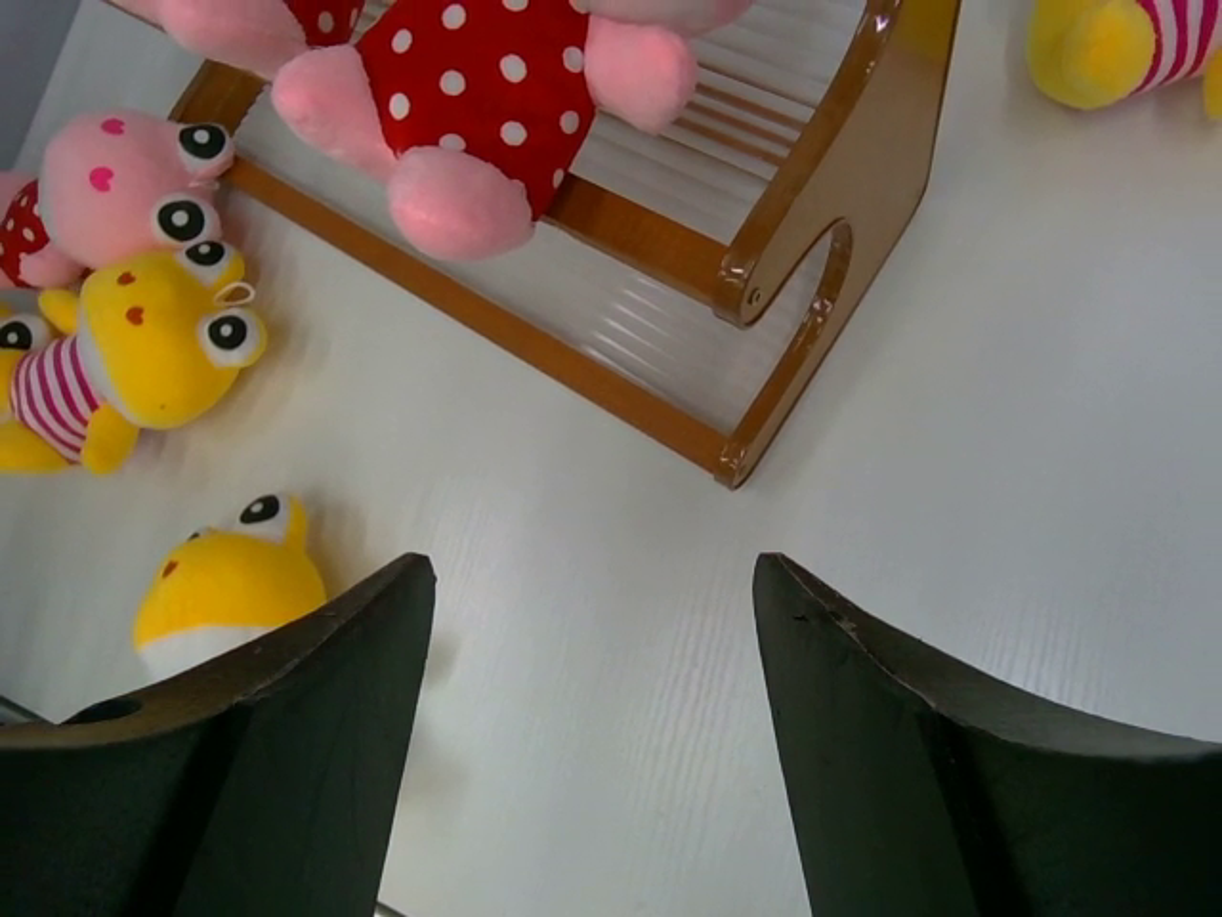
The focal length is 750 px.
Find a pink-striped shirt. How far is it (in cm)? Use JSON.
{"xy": [52, 400], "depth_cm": 47.3}
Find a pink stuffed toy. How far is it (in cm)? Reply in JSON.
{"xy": [125, 190], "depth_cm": 48.9}
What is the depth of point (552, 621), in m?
0.413
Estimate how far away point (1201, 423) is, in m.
0.339
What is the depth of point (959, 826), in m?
0.065
